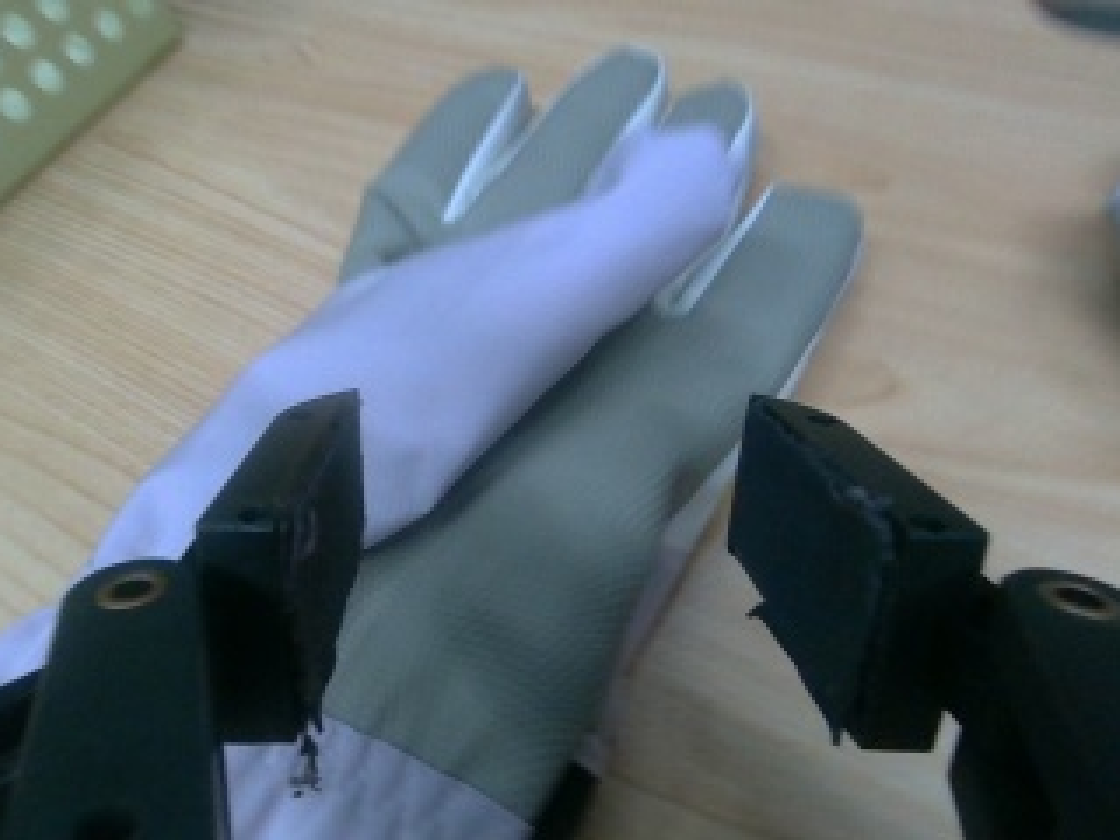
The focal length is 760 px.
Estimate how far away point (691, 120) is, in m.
0.194
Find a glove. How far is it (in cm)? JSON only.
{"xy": [540, 222], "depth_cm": 13.7}
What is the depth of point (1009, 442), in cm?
15.7
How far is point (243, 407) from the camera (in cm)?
14.9
